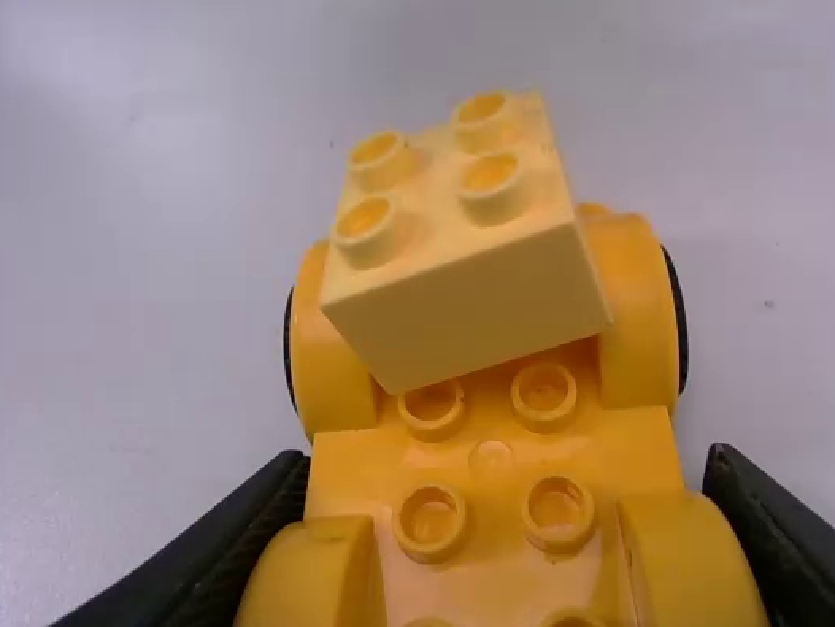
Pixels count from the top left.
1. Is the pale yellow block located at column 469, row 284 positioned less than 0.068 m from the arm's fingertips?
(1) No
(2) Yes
2
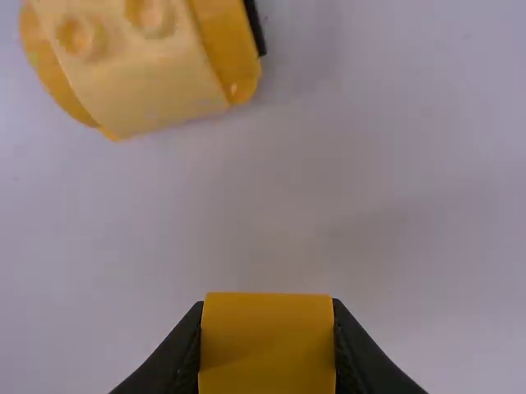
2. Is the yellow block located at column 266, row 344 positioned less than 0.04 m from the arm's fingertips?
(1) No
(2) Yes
2
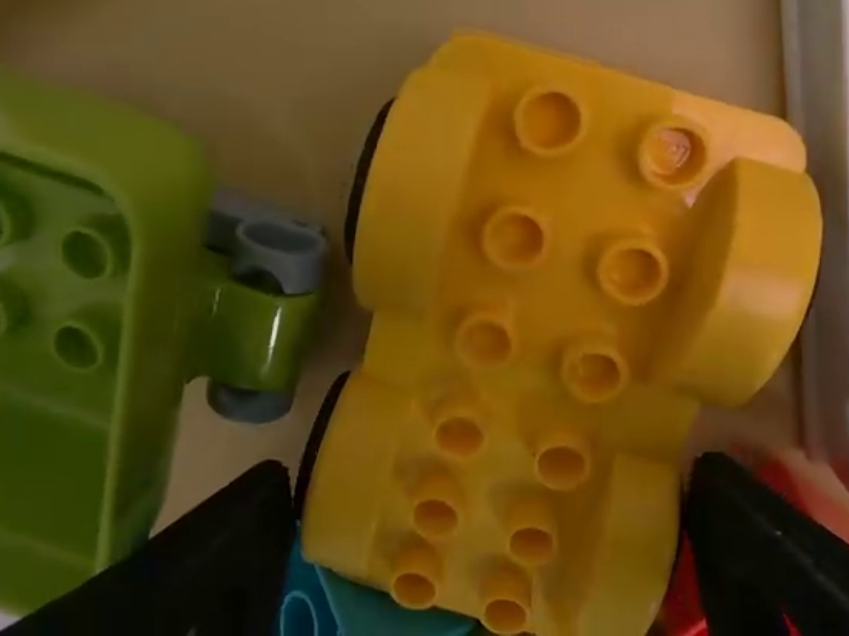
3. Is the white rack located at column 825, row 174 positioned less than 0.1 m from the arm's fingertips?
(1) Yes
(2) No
1
